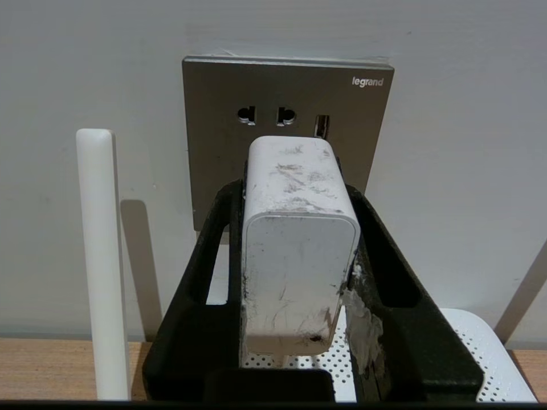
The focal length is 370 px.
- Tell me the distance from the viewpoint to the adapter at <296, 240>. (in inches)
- Approximately 4 inches
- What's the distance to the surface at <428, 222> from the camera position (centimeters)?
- Approximately 21 centimeters
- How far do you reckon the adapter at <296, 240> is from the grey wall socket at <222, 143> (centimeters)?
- Approximately 8 centimeters
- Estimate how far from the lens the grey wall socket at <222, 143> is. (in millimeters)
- Approximately 163 millimeters
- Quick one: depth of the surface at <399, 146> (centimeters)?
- Approximately 18 centimeters
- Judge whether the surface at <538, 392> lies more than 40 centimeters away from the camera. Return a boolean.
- False
